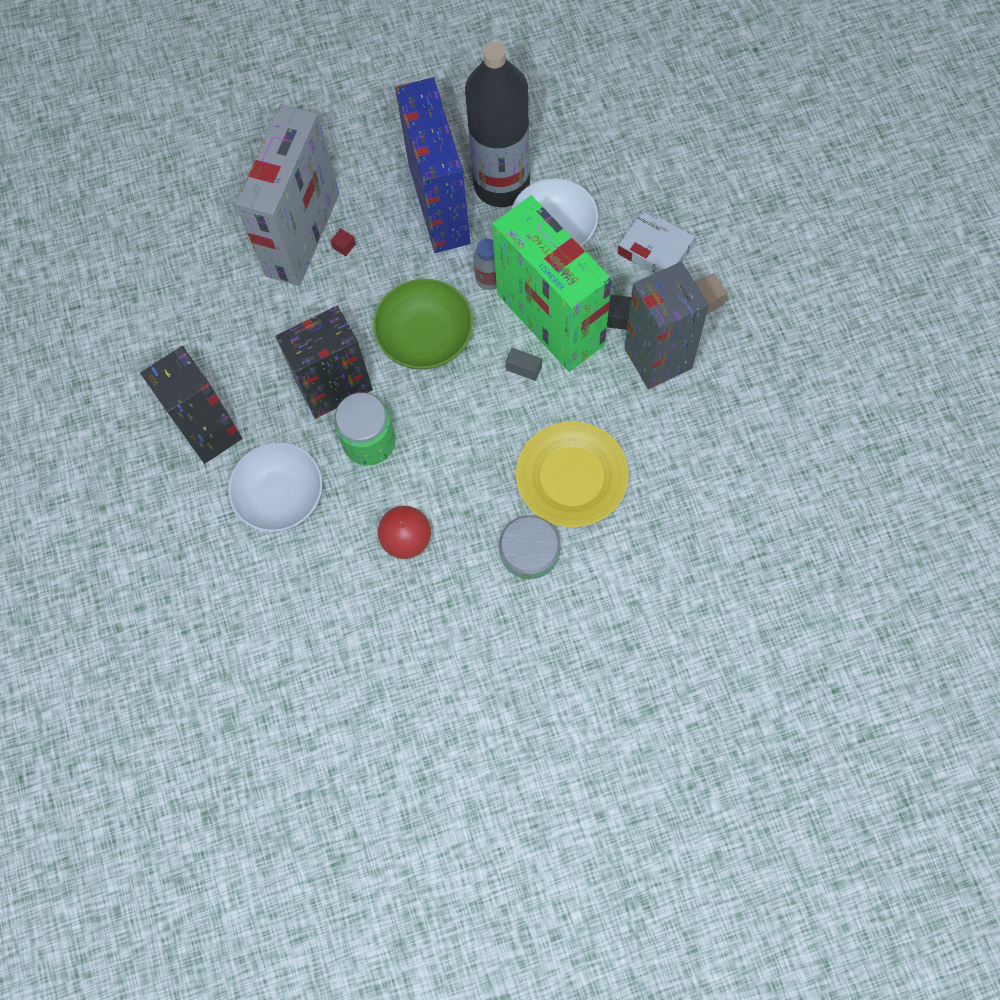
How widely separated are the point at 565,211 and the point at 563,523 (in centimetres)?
50.9

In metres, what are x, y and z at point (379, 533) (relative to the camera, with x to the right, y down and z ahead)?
(-0.166, 0.046, 1.750)

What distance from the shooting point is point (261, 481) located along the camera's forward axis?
1830mm

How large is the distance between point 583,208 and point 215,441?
2.164 feet

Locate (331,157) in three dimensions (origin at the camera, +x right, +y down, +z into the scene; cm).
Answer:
(-26.6, -54.1, 201.0)

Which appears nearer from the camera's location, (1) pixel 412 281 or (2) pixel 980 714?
(2) pixel 980 714

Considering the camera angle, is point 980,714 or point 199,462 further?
point 199,462

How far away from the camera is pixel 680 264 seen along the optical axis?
170.3cm

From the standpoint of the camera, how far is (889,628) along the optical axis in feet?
5.690

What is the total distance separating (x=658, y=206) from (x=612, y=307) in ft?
0.690

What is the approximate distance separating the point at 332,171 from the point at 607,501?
2.153ft

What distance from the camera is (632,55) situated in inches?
80.89

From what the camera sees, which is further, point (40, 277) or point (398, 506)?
point (40, 277)

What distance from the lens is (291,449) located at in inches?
71.64

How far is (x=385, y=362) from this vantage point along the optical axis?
74.42 inches

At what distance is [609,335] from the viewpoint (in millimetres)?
1893

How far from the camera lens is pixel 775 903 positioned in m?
1.623

